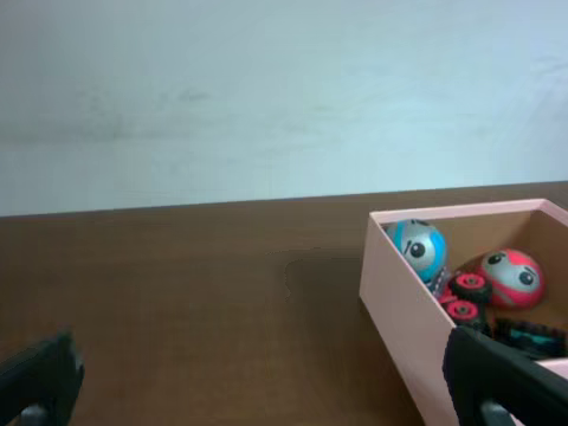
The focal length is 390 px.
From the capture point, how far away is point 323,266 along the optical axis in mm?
473

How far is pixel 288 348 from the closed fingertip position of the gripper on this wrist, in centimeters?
28.0

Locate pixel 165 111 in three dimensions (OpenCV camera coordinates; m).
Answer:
(-0.173, -0.147, 0.550)

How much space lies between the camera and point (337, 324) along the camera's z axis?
15.26 inches

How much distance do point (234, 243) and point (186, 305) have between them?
0.425 ft

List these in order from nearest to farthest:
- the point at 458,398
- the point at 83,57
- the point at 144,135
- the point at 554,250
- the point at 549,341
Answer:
the point at 458,398, the point at 549,341, the point at 554,250, the point at 83,57, the point at 144,135

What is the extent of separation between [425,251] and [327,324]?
123 millimetres

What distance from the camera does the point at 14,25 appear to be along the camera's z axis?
0.474 meters

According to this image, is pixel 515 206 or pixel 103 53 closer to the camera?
pixel 515 206

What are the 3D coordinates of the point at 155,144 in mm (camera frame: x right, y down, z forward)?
(-193, -102, 570)

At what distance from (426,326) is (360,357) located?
3.63 inches

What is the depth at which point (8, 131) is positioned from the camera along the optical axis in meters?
0.532

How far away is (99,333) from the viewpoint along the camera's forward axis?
14.70 inches

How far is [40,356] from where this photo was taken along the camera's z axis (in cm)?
7.7

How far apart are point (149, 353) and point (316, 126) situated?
396mm

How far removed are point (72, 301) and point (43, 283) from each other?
60mm

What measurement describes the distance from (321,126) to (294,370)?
0.375m

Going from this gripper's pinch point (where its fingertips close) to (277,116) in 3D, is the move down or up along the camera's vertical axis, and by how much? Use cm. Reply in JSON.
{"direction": "up", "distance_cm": 17.8}

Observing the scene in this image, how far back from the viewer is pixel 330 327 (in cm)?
38.4

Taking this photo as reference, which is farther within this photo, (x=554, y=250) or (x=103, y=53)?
(x=103, y=53)

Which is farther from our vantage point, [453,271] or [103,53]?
[103,53]

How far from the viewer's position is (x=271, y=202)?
62.8 centimetres

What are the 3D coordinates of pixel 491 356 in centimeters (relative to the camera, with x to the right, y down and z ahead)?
(4.2, 2.9, 7.9)

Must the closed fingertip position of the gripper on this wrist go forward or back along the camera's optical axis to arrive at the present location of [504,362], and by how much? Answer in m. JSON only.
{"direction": "back", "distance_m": 0.020}

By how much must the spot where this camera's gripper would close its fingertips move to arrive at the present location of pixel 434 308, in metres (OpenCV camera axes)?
(0.109, 0.031, 0.172)

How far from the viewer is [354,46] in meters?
0.544

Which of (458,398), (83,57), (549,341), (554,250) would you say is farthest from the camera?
(83,57)
